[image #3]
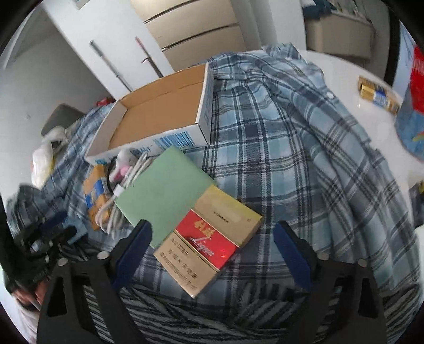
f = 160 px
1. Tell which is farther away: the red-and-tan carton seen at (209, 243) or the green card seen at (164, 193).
The green card is the more distant one.
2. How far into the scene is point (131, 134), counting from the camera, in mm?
Around 285mm.
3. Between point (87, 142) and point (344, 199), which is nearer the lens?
The closer one is point (344, 199).
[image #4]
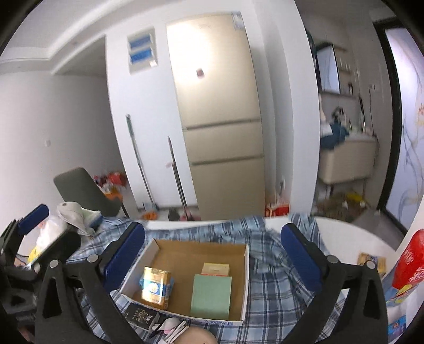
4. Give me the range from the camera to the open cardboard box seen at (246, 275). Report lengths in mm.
Close to 265mm.
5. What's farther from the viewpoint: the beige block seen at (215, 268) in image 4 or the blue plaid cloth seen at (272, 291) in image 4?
That's the beige block.
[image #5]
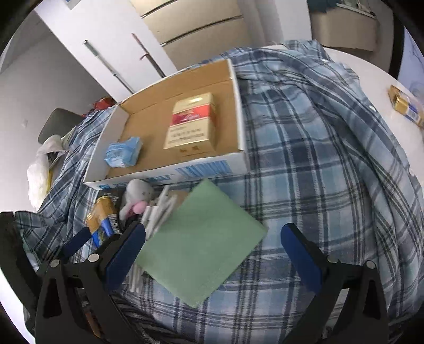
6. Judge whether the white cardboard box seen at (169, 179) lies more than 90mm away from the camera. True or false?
True
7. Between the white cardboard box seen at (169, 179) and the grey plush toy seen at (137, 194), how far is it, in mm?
It's about 38mm.
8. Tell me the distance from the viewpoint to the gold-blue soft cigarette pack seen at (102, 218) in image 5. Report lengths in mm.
152mm, roughly.
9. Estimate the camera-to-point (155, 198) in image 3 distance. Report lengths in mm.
The depth is 162mm.
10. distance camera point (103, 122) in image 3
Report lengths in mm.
Around 288mm.
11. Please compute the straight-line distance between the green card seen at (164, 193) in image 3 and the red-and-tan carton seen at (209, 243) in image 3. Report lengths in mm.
It comes to 72mm.
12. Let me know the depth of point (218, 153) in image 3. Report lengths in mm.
That's 195mm.
